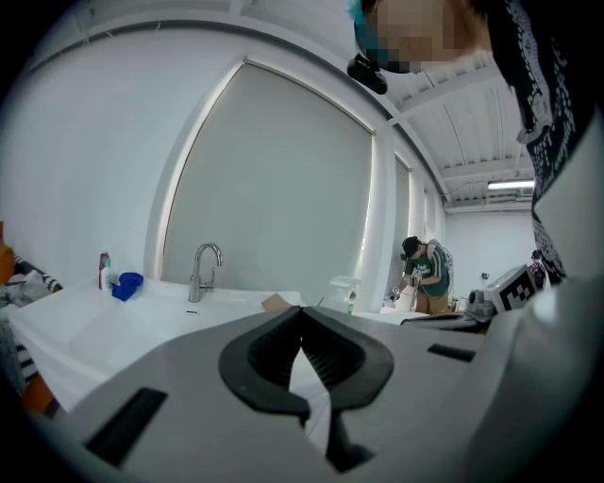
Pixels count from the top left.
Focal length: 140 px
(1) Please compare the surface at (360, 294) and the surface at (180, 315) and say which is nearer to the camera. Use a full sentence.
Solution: Of the surface at (360, 294) and the surface at (180, 315), nearest the camera position is the surface at (180, 315).
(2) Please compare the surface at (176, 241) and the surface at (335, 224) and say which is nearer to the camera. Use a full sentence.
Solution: Of the surface at (176, 241) and the surface at (335, 224), nearest the camera position is the surface at (176, 241).
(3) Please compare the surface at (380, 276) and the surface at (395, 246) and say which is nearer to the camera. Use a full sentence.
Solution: Of the surface at (380, 276) and the surface at (395, 246), nearest the camera position is the surface at (380, 276).
